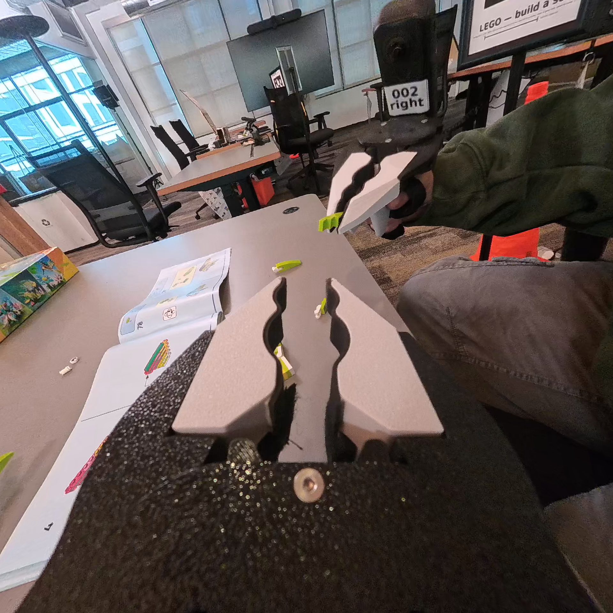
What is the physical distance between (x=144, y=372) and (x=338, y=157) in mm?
283

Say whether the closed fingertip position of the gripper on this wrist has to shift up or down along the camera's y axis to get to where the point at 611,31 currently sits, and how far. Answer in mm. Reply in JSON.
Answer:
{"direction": "up", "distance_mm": 1455}

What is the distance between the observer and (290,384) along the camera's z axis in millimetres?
201

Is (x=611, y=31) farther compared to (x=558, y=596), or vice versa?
(x=611, y=31)

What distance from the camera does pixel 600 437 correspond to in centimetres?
26.0

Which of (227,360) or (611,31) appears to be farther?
(611,31)

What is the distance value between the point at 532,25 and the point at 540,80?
2.396 metres

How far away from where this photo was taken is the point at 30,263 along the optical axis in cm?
48.3

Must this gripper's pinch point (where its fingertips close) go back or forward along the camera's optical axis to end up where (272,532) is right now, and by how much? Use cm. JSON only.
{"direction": "back", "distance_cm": 10.8}

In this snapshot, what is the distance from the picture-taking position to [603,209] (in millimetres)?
261

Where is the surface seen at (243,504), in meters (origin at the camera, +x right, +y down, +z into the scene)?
(-0.012, 0.036, 0.047)

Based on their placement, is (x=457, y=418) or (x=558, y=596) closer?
(x=558, y=596)

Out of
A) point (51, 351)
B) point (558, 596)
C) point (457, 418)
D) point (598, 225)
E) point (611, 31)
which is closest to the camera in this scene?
point (558, 596)

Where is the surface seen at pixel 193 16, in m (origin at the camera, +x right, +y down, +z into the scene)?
(-2.153, -5.517, 4.892)

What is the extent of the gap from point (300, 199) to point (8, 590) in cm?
60.3

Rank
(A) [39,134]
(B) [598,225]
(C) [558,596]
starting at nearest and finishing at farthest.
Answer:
(C) [558,596] < (B) [598,225] < (A) [39,134]

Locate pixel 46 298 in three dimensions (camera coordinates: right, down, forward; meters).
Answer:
(-0.487, -0.015, 0.481)

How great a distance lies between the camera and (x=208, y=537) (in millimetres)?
43

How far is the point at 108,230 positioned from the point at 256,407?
2.473 metres

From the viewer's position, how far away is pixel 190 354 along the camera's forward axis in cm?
8.4

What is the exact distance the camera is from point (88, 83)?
4.682 meters

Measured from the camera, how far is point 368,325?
0.321ft

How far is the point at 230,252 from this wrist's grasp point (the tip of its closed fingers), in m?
0.322

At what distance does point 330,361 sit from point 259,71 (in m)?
5.918

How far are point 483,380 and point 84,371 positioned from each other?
46.0 centimetres

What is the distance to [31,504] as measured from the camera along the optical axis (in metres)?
0.176

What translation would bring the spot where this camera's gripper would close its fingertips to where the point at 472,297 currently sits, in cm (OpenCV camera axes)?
(21.8, 0.4, 18.5)
